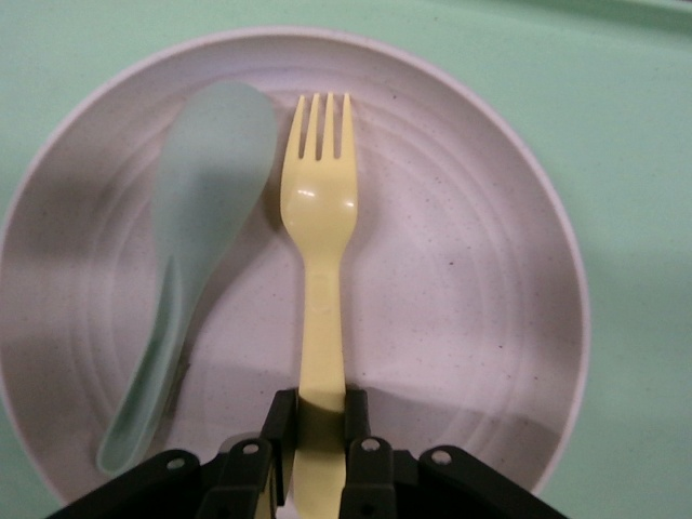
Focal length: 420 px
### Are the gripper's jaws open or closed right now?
The jaws are nearly closed, with only a narrow gap between them.

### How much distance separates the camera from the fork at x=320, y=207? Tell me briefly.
Estimated at 13.8 cm.

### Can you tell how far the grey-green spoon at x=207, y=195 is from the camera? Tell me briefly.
Maybe 13.0 cm.

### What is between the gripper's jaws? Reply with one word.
Fork

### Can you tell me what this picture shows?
A black gripper is over a pale pinkish plate with a yellow fork and a grey-green spoon, on a light-green surface.

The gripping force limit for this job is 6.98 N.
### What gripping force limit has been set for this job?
The gripping force limit is 6.98 N.

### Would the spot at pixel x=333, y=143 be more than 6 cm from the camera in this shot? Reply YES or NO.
YES

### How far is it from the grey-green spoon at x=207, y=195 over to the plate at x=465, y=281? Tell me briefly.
Looks like 9.5 cm.

